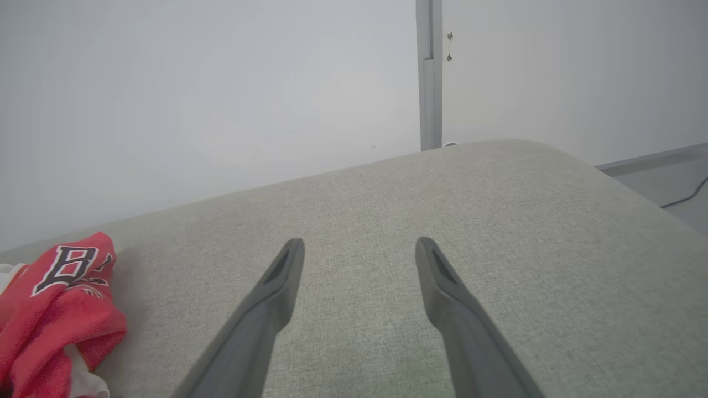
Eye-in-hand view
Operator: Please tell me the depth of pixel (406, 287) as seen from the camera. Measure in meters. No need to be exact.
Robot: 0.20
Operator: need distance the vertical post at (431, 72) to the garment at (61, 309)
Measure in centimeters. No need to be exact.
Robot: 61
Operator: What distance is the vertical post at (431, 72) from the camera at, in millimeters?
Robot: 553
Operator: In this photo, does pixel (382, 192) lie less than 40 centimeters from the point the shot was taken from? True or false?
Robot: True.
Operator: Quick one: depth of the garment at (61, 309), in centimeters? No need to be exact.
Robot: 16
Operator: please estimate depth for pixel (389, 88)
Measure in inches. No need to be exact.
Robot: 20
